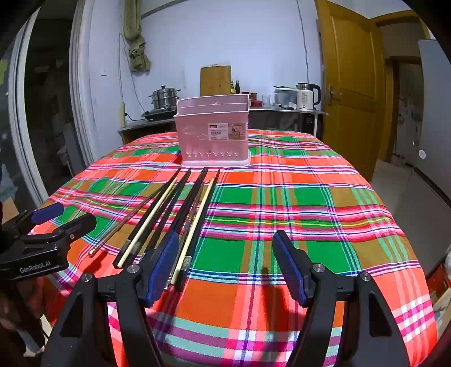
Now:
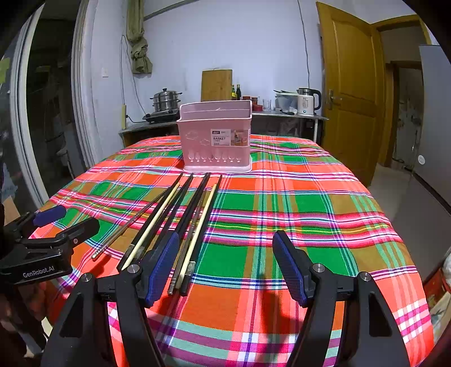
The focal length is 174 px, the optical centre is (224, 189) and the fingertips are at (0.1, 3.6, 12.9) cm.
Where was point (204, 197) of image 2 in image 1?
[202, 191]
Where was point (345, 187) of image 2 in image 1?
[345, 180]
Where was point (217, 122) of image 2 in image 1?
[214, 116]
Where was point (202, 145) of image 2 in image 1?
[200, 140]
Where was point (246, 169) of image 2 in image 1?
[244, 163]
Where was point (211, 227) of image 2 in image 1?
[208, 222]
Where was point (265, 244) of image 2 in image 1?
[263, 237]
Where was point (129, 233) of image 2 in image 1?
[126, 229]
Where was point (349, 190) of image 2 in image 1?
[349, 183]
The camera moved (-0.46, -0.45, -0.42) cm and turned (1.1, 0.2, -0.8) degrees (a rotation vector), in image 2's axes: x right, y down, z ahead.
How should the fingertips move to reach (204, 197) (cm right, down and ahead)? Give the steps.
In image 1: (202, 191)
Lens distortion: small
Without the rotation = (202, 191) rotated by (-1.1, -0.2, 0.8) degrees = (201, 194)
Shift in x = 201 − 204 = -3 px, too small to triangulate
Depth by eye ≈ 27.0 cm
Right of the camera = (x − centre x) × depth ÷ focal length = (204 − 224) × 27.0 ÷ 174 = -3.1 cm
Down from the camera = (y − centre y) × depth ÷ focal length = (197 − 189) × 27.0 ÷ 174 = 1.2 cm
From the fingertips = (right, down, depth) − fingertips = (-3.1, 1.2, 27.0) − (0.1, 3.6, 12.9) = (-3.2, -2.4, 14.1) cm
Is that point where the fingertips would close? no
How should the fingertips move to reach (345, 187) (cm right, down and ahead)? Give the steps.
In image 1: (345, 180)
Lens distortion: too large to triangulate
Depth by eye ≈ 25.5 cm
Right of the camera ≈ 21.5 cm
Down from the camera ≈ -0.3 cm
From the fingertips = (right, down, depth) − fingertips = (21.5, -0.3, 25.5) − (0.1, 3.6, 12.9) = (21.4, -3.9, 12.6) cm
Is that point where the fingertips would close? no
